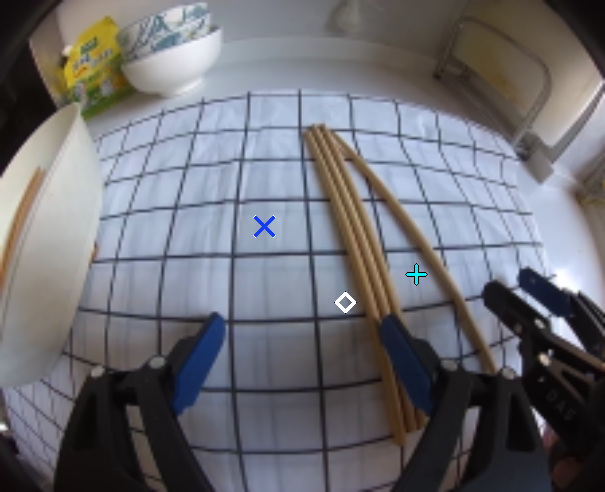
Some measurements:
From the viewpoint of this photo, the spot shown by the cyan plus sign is 5.4 inches away.
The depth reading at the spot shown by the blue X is 5.6 inches.
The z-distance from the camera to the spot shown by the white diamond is 5.0 inches.
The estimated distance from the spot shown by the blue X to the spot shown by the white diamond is 2.7 inches.
